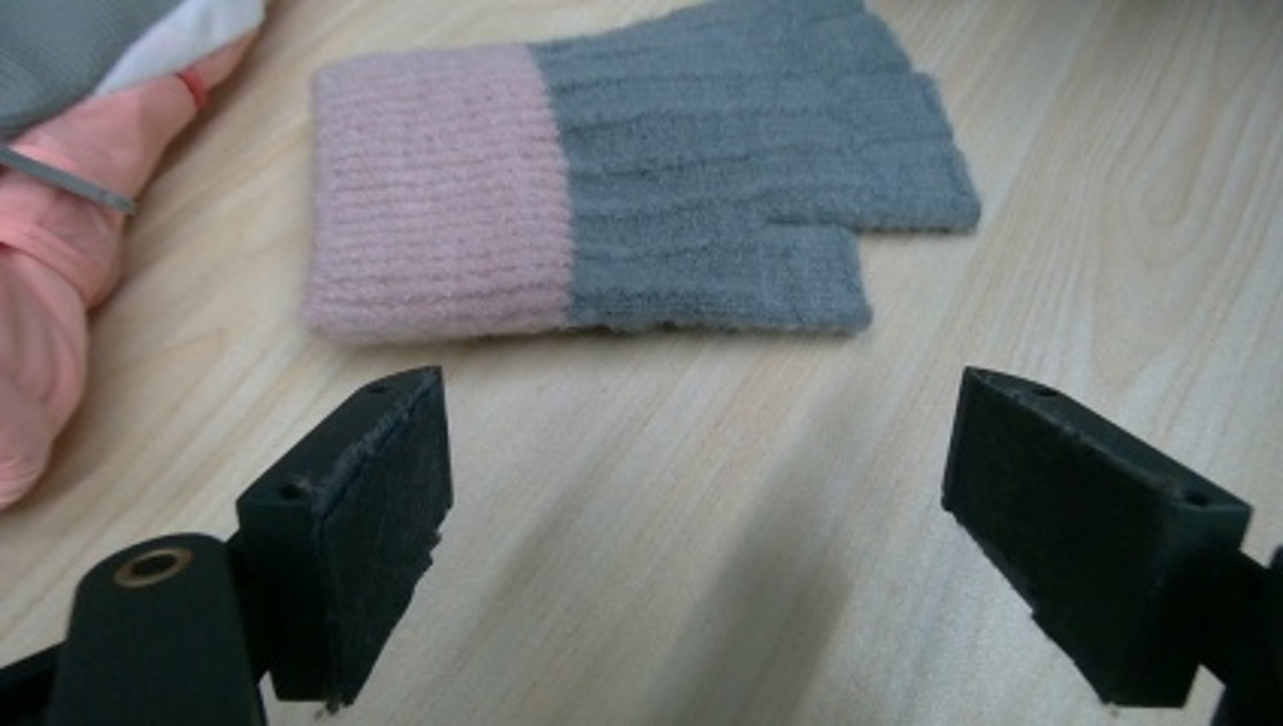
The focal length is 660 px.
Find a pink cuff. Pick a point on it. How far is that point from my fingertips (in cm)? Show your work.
Where the fingertips would meet: at (697, 407), depth ≈ 11.4 cm
Pink cuff: at (437, 198), depth ≈ 14.4 cm
Forward = object depth - fingertip depth = 14.4 - 11.4 = 3.0 cm
Right of the fingertips ≈ -5.5 cm
Down from the fingertips ≈ -4.4 cm
Total distance = sqrt(forward^2 + right^2 + down^2) = sqrt(3.0^2 + (-5.5)^2 + (-4.4)^2) = 7.7 cm
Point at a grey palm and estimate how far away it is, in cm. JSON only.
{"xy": [733, 170], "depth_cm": 15.5}
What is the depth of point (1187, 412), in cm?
13.9
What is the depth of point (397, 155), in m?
0.149
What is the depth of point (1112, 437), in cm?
7.2
